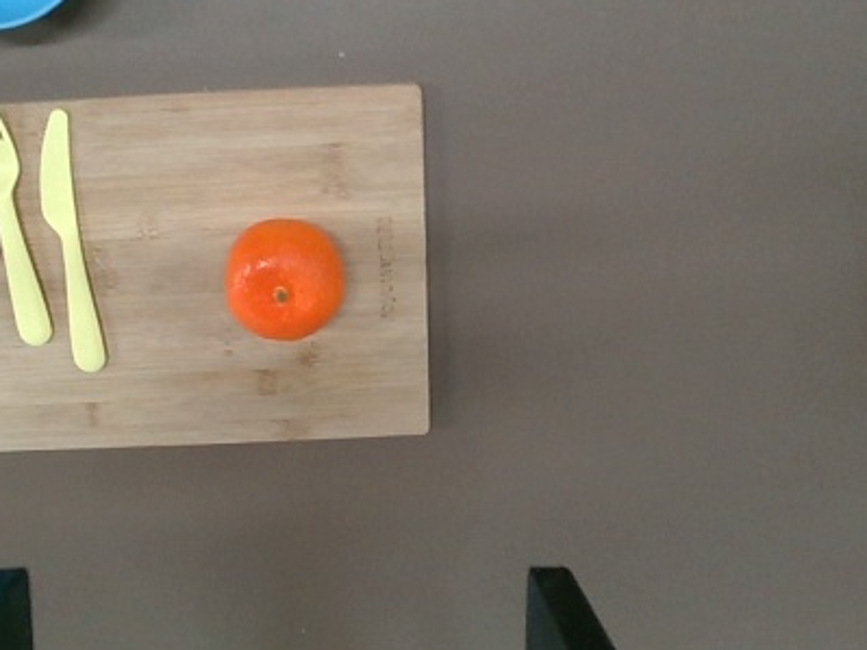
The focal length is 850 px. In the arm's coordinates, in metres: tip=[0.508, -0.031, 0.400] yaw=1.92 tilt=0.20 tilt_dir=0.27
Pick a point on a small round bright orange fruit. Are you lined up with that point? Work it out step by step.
Small round bright orange fruit: pixel (287, 279)
Spot straight below the gripper: (327, 193)
Error right in the image ~ -0.022 m
Error up in the image ~ -0.040 m
Image right, in the arm's axes = (cos(yaw), sin(yaw)) = (cos(1.92), sin(1.92)) = (-0.342, 0.940)
Image up, in the arm's axes = (-sin(yaw), cos(yaw)) = (-0.940, -0.342)
Move = error right * image right + error up * image up = -0.022 * (-0.342, 0.940) + (-0.040) * (-0.940, -0.342) = (0.045, -0.007) m
Target = tip + move = (0.508, -0.031) + (0.045, -0.007) = (0.553, -0.038) m
Length of the move = sqrt(0.045**2 + (-0.007)**2) = 0.046 m
Lined up (within 0.02 m)? 0.046 >= 0.02, so no
